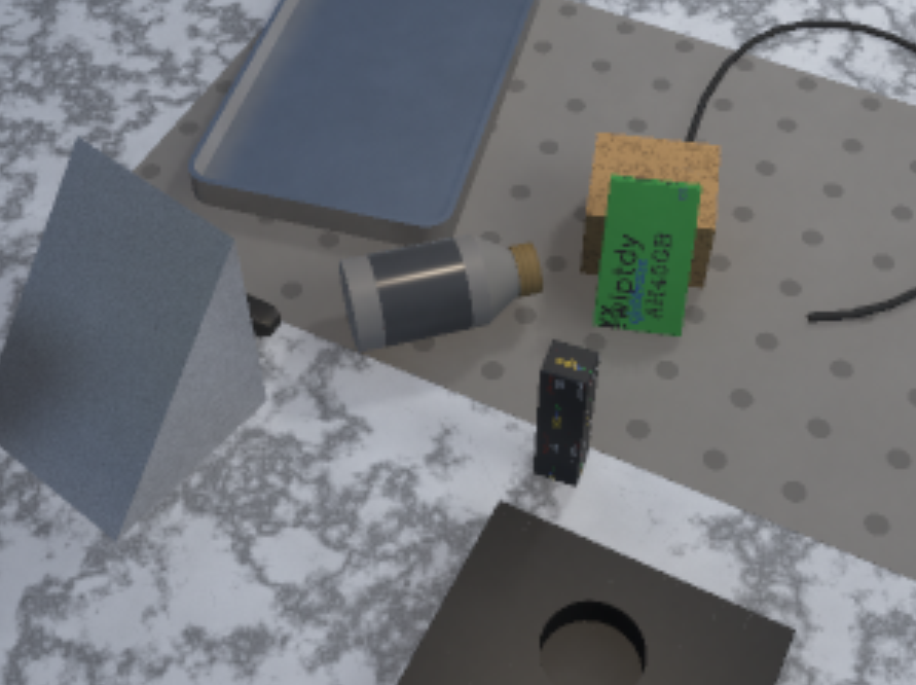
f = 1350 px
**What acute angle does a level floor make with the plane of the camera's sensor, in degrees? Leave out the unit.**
37

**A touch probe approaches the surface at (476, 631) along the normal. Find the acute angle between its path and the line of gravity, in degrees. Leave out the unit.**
0

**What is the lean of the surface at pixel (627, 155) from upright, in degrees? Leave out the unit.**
90

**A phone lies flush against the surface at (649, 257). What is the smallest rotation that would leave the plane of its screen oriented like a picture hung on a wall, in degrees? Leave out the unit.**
33

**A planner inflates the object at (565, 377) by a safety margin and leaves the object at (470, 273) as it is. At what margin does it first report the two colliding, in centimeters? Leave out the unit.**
7.3

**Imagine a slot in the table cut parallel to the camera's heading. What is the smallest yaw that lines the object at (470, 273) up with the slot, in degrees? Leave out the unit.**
76

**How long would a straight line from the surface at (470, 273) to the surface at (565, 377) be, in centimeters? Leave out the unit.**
12.0

